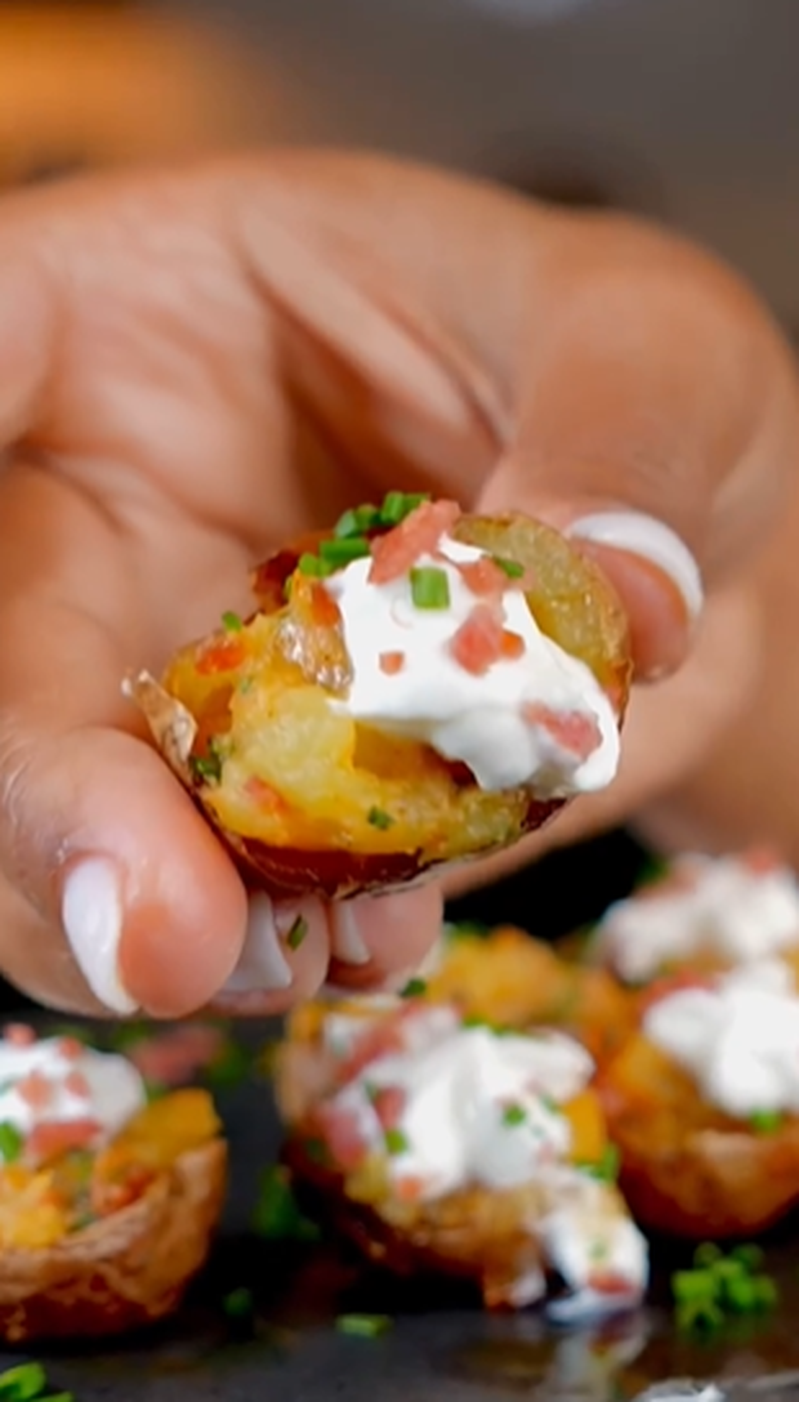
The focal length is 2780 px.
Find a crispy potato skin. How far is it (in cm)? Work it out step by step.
Location: (375, 851)
Opposite edges: (225, 841), (612, 594)
Apparent size = √((612 − 225)² + (841 − 594)²) = 459 px
True size ≈ 4.3 cm
Depth = focal length × true size ÷ apparent size = 2780 × 4.3 ÷ 459 = 26.0 cm
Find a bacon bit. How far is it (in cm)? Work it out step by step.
Location: (411, 539)
Opposite edges: (369, 578), (454, 503)
Apparent size = √((454 − 369)² + (578 − 503)²) = 113 px
True size ≈ 1.0 cm
Depth = focal length × true size ÷ apparent size = 2780 × 1.0 ÷ 113 = 24.6 cm
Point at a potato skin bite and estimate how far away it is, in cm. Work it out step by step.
Location: (362, 769)
Opposite edges: (192, 795), (625, 624)
Apparent size = √((625 − 192)² + (795 − 624)²) = 466 px
True size ≈ 4.3 cm
Depth = focal length × true size ÷ apparent size = 2780 × 4.3 ÷ 466 = 25.7 cm
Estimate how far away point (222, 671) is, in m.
0.269
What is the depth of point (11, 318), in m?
0.359
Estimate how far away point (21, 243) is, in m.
0.374
